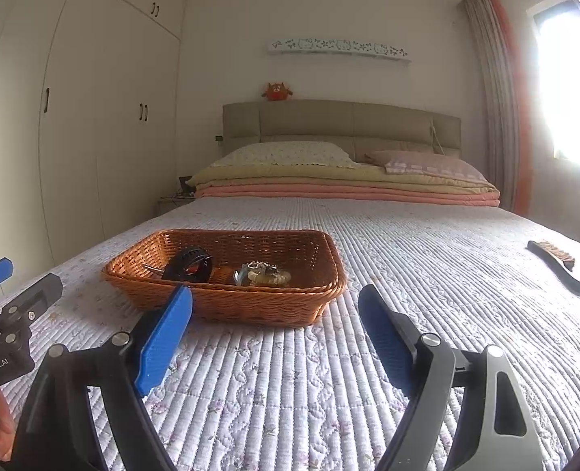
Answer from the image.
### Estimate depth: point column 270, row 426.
0.143 meters

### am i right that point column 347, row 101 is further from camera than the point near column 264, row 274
yep

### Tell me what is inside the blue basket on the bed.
The basket is brown, not blue, and it holds a black coiled item and a few other small things.

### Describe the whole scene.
This is a bedroom with a large bed covered in a pale, ribbed quilt, with folded bedding and pillows near the headboard. A woven basket holding a few small items sits on the quilt, and a brush lies near the right edge. Tall pale cupboards stand on the left, a bright window is on the right, and dark gripper fingers show in the foreground.

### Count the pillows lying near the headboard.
There are two pillows near the headboard.

